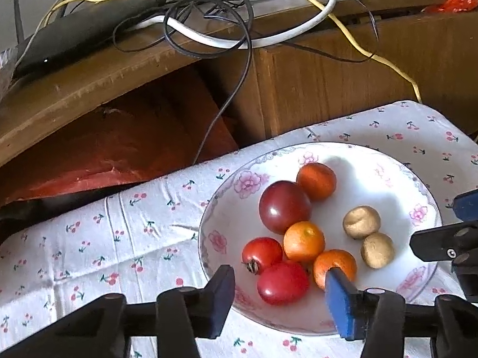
Poking the white floral plate @ (373, 179) so it moves toward the image's vertical centre line: left or right side? Answer: Right.
To centre the white floral plate @ (373, 179) by extending the frame, which side should I extend, right or left? Answer: Right.
